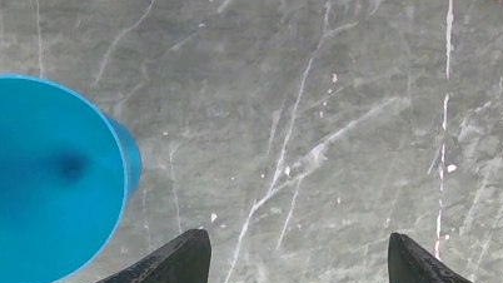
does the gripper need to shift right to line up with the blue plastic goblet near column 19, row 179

No.

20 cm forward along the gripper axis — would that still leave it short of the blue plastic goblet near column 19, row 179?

No.

